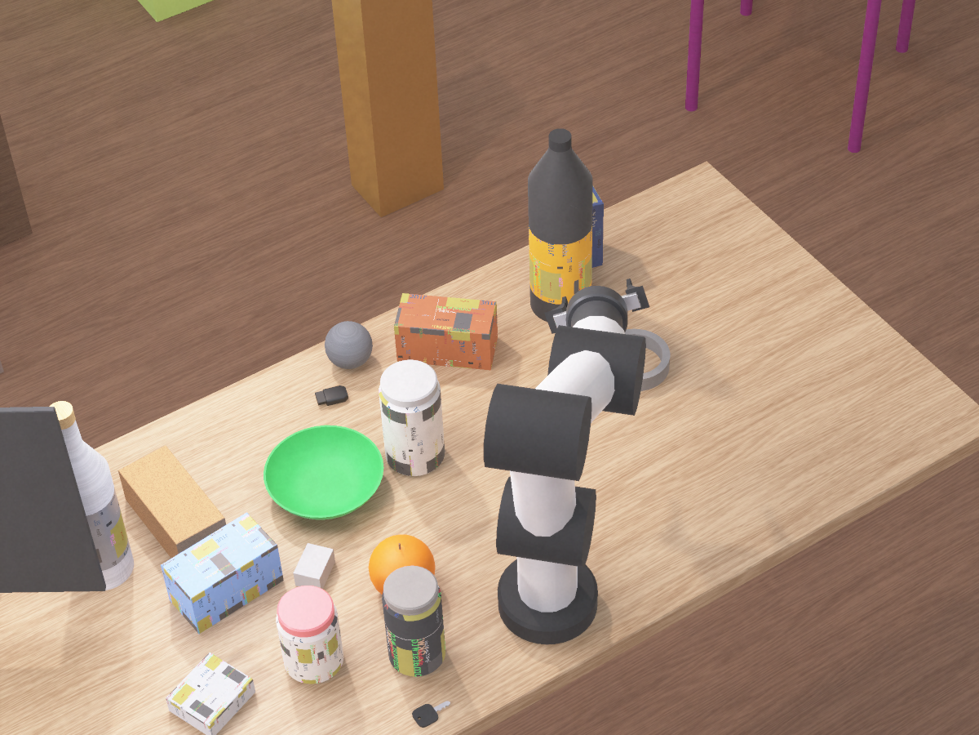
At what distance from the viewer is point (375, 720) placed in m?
2.34

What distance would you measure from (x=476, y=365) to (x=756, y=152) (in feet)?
5.81

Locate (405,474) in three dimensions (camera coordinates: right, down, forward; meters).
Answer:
(-0.111, 0.142, 2.594)

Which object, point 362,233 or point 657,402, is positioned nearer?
point 657,402

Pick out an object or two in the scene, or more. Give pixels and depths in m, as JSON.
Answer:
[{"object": "key", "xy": [427, 714], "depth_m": 2.345}]

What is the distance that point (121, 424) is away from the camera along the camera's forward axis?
150.72 inches

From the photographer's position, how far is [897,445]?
2.61m

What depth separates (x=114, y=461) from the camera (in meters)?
2.63

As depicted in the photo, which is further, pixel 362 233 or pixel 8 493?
pixel 362 233

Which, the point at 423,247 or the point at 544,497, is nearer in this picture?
the point at 544,497

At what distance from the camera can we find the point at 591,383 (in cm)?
222.0

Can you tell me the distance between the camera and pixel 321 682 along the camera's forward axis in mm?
2376

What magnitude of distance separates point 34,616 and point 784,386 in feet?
3.42

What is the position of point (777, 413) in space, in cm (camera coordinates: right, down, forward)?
(39.0, 6.3, 265.8)

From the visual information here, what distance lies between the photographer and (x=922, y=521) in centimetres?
360.7

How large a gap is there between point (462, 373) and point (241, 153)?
1788 mm

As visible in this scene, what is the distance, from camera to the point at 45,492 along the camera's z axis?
2255mm

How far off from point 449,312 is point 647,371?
28.7 cm
